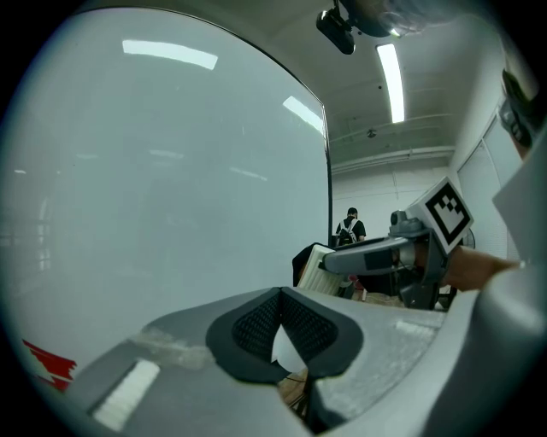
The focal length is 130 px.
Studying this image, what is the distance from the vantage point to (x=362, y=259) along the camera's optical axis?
13.6 cm

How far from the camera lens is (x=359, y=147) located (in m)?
2.25

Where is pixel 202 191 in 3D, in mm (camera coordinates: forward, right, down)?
(180, -114, -44)

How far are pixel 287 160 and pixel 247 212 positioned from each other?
0.18 metres

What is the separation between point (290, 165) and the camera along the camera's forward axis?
31.5 cm

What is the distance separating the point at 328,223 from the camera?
1.371 ft

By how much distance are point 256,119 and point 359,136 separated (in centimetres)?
296.7

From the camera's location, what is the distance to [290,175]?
313mm

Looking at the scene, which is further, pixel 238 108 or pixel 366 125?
pixel 366 125

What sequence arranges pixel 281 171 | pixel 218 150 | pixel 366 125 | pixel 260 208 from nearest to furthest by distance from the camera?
pixel 218 150
pixel 260 208
pixel 281 171
pixel 366 125

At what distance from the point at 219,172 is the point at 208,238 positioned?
0.359ft

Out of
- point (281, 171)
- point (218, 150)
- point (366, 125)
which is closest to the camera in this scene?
point (218, 150)

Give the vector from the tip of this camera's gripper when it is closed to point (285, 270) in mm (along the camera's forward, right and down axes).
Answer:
(180, 13, 67)

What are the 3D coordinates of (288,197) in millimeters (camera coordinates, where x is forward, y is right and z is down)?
(305, 30, -54)

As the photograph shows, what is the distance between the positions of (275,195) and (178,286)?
0.24 meters

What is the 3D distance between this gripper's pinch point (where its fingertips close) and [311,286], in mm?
93

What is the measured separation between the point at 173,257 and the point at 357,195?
3074 mm

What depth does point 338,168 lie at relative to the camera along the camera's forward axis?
258.4cm

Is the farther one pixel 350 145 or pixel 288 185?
pixel 350 145

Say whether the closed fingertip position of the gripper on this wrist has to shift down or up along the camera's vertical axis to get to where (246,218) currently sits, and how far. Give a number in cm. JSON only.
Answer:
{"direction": "up", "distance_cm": 5.7}

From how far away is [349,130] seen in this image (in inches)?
82.04

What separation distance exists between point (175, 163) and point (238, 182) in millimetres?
108

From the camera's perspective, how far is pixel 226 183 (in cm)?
20.7

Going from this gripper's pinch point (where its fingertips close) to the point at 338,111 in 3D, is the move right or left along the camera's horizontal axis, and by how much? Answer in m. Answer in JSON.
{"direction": "right", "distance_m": 1.156}

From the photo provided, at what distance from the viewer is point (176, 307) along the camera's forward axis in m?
0.14

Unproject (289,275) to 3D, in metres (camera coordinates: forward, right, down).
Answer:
(0.298, 0.032, 0.135)

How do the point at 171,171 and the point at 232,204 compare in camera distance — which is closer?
the point at 171,171
